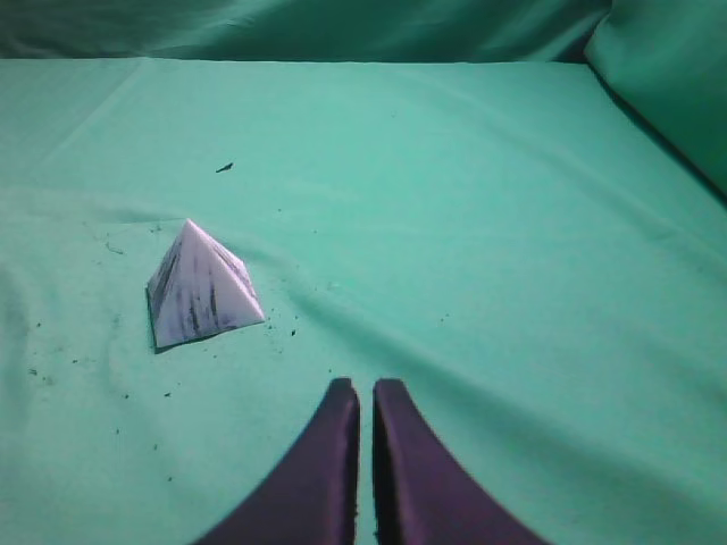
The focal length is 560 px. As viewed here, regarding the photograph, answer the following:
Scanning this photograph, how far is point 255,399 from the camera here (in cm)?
28.2

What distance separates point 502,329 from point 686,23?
34.4 centimetres

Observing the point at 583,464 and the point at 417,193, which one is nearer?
the point at 583,464

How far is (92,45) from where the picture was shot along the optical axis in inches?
26.50

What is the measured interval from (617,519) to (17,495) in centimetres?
25.8

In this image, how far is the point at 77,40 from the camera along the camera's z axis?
2.195 ft

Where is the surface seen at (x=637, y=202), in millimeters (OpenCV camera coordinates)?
(209, -38, 433)

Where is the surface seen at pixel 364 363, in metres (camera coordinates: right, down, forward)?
(-0.001, 0.061, 0.302)

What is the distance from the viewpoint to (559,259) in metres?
0.382

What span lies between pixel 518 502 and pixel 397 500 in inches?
7.86

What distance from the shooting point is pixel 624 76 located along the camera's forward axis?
1.849ft

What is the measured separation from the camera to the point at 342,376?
29.4cm

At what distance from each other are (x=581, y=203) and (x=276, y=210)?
0.770 ft

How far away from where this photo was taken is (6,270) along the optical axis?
356 mm

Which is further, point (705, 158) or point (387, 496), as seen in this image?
point (705, 158)

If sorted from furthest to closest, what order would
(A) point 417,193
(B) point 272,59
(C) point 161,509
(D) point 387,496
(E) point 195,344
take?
(B) point 272,59, (A) point 417,193, (E) point 195,344, (C) point 161,509, (D) point 387,496

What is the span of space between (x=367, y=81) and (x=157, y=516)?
1.623 ft

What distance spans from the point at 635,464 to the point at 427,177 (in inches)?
10.64

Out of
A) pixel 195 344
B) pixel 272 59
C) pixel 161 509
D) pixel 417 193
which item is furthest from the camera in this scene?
pixel 272 59

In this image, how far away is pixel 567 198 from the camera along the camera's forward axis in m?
0.439

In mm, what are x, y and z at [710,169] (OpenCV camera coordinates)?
(276, -66, 451)

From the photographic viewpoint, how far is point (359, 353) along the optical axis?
1.009ft

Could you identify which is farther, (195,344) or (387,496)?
(195,344)
